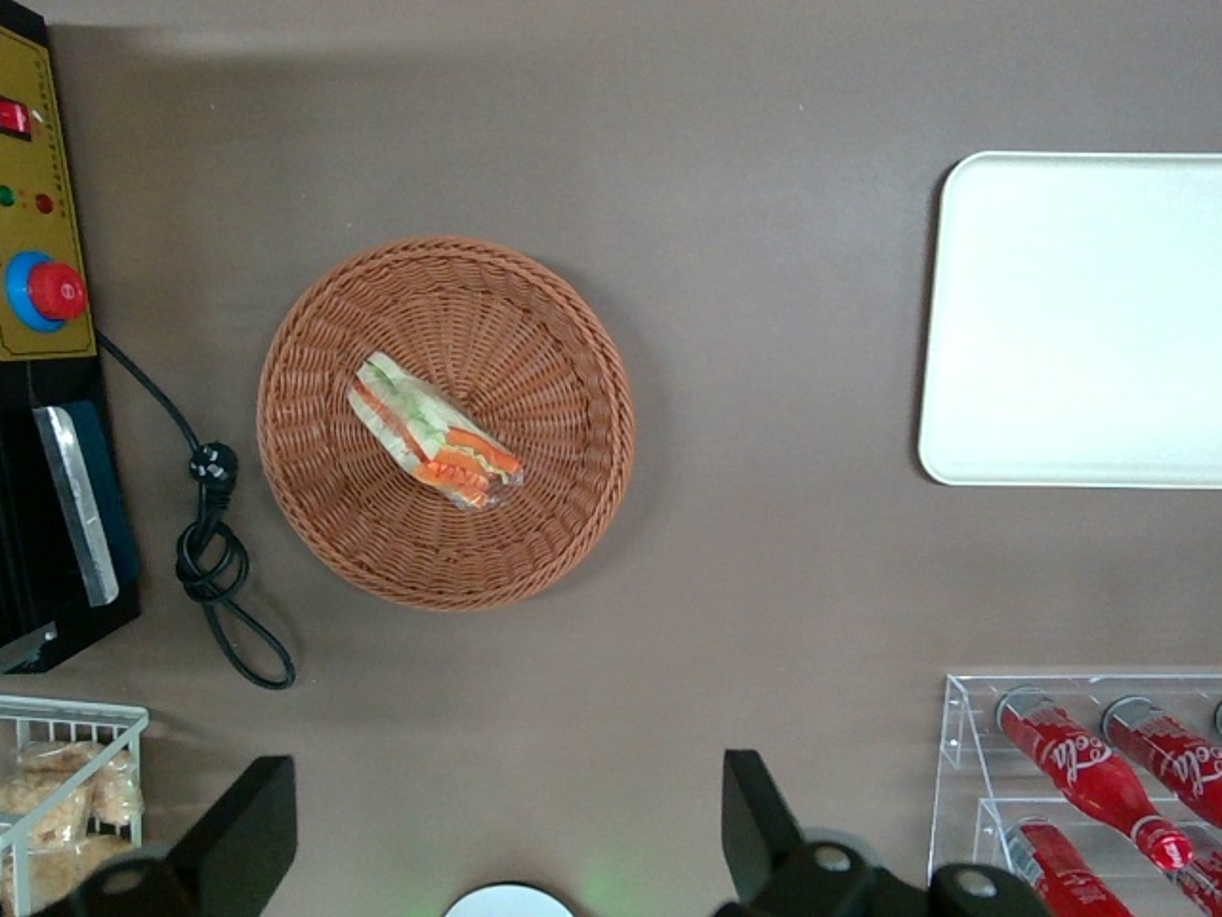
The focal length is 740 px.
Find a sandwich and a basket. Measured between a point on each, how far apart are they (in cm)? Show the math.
Sandwich: pixel (434, 430), depth ≈ 50.4 cm
Basket: pixel (556, 344), depth ≈ 59.8 cm
Offset across the image ≈ 10.6 cm
Depth offset = 59.8 - 50.4 = 9.4 cm
Total distance = sqrt(offset across the image^2 + depth offset^2) = sqrt(10.6^2 + 9.4^2) = 14.2 cm
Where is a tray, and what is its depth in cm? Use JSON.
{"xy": [1079, 316], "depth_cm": 60.1}
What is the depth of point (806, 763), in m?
0.684
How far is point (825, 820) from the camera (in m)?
0.694
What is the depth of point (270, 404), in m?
0.573
